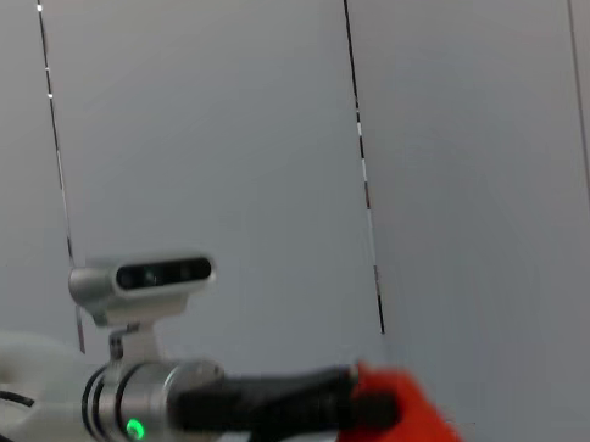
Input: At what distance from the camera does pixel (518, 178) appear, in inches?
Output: Depth: 30.1 in.
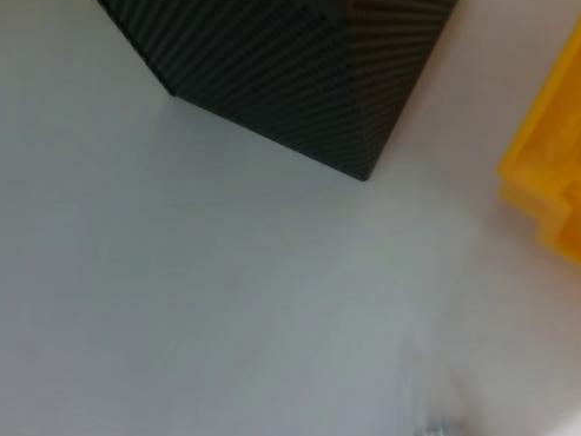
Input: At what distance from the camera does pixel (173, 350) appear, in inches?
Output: Depth: 8.3 in.
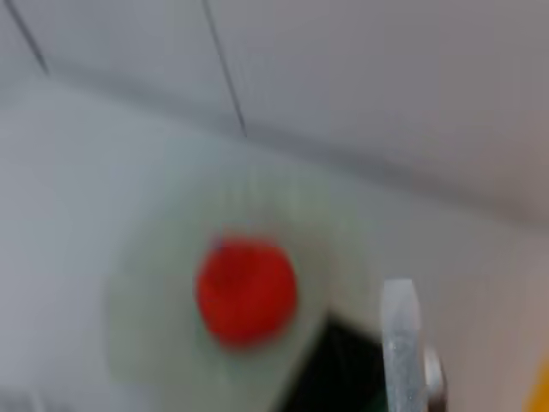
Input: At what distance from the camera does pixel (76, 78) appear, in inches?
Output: Depth: 28.6 in.
